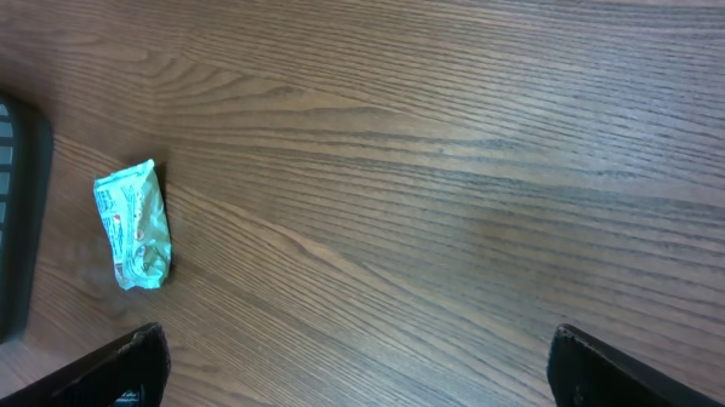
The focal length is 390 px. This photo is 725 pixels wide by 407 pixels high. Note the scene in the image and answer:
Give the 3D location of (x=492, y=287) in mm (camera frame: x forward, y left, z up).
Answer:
(278, -92, -59)

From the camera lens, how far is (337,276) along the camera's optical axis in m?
0.328

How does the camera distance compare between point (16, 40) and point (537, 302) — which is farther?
point (16, 40)

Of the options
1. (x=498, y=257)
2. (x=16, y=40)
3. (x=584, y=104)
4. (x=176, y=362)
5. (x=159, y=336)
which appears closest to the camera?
(x=159, y=336)

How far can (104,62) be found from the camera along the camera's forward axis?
0.430 m

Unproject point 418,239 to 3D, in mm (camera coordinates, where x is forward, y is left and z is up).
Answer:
(297, -42, -27)

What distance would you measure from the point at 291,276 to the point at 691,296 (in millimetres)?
281

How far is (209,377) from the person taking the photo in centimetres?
39.6

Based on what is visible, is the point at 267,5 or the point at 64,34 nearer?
the point at 267,5

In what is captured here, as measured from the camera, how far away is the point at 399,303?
12.09 inches

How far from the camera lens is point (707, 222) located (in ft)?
0.746

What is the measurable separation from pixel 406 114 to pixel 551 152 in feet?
0.338

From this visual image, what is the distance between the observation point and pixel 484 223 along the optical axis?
278 millimetres

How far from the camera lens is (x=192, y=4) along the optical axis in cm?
37.3

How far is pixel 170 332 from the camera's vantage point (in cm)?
41.5

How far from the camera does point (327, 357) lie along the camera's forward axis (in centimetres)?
33.7

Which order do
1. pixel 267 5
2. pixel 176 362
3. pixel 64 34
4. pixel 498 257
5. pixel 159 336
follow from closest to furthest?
pixel 159 336 → pixel 498 257 → pixel 267 5 → pixel 176 362 → pixel 64 34

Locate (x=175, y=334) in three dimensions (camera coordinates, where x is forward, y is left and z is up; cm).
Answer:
(41.2, 19.9, -14.0)

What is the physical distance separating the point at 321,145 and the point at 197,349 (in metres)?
0.252

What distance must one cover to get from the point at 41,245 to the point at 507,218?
57.1cm

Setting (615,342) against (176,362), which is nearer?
(615,342)

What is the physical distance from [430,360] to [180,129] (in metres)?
0.318
